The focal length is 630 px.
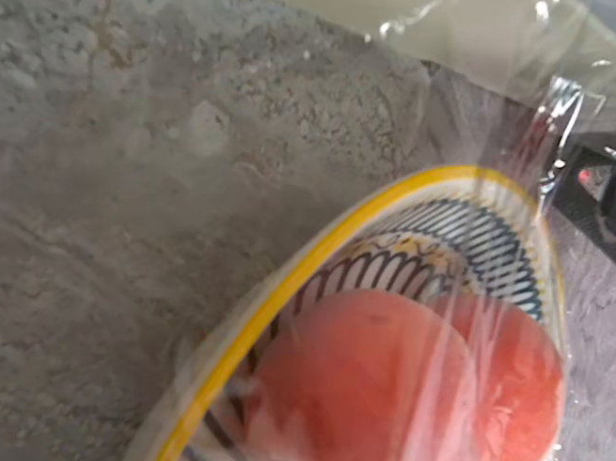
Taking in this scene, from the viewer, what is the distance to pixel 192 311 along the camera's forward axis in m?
0.132

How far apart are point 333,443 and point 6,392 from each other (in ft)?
0.185

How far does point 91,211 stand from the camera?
110 mm

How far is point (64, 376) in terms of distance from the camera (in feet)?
0.364

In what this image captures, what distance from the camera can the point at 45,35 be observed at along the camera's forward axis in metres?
0.100

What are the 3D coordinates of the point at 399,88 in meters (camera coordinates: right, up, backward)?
(0.025, 0.036, -0.178)

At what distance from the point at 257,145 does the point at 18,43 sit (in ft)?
0.178

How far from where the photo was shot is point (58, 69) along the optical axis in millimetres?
103

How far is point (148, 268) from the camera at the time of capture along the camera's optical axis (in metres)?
0.122

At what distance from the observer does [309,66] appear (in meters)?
0.149

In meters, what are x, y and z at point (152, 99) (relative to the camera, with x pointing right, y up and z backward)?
(-0.029, 0.022, -0.117)

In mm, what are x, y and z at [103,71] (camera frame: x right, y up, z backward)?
(-35, 25, -109)

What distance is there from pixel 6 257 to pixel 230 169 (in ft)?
0.164

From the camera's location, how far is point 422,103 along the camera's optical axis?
0.622 ft

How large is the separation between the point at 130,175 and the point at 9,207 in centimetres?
2.3

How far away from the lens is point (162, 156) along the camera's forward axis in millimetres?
120
